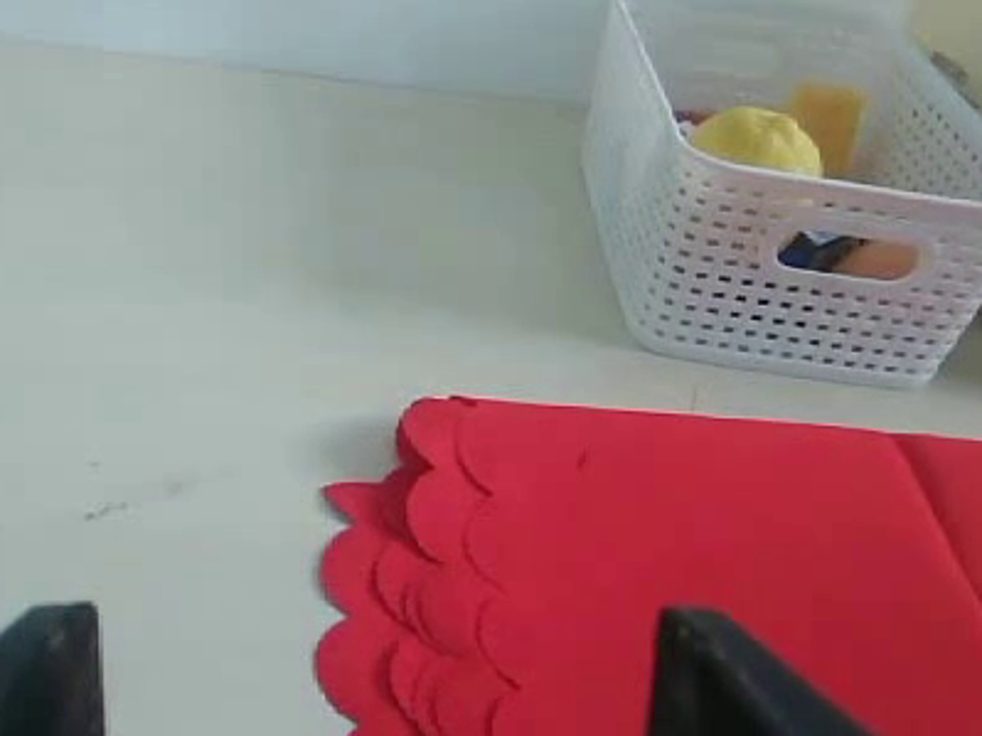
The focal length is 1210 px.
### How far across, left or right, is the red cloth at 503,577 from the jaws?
right by 1.5 inches

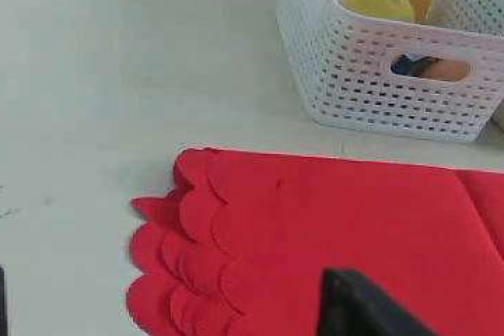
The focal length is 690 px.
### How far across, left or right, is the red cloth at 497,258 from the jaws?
right by 7.4 inches

